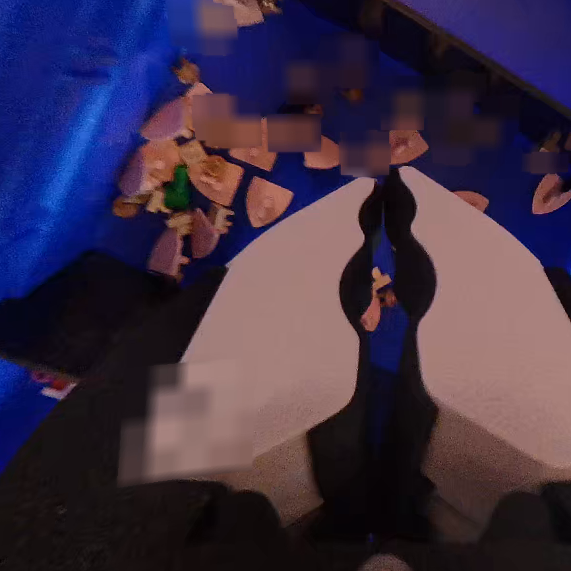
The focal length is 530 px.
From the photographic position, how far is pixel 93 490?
0.07m

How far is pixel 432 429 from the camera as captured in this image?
0.226 feet

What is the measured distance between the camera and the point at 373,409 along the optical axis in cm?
20.3

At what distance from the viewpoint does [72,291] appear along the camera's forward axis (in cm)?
18.4
